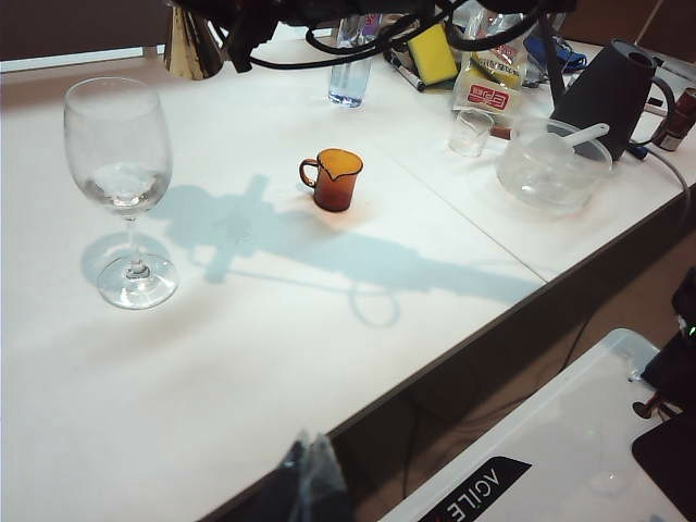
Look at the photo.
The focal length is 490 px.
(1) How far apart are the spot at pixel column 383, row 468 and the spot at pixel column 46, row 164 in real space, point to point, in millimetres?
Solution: 822
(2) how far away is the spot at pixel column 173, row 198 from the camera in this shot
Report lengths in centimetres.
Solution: 60.3
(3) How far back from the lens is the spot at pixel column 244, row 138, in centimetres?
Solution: 72.4
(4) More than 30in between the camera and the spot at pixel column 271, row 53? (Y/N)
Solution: Y
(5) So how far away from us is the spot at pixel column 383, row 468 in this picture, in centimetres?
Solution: 103.5
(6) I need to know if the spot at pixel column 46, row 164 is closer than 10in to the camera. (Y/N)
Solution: N
